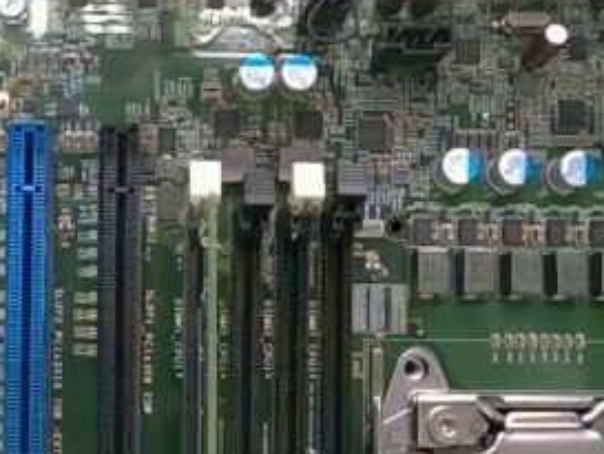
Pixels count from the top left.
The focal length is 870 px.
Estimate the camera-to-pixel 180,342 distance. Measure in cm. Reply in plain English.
From the viewpoint of this photo, pixel 180,342 is 19.7 centimetres away.
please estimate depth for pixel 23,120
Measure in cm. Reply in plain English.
From where the picture was taken, pixel 23,120 is about 19.8 centimetres away.
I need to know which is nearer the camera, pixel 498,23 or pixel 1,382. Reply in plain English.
Weighing pixel 498,23 against pixel 1,382 for camera distance, the nearer is pixel 1,382.
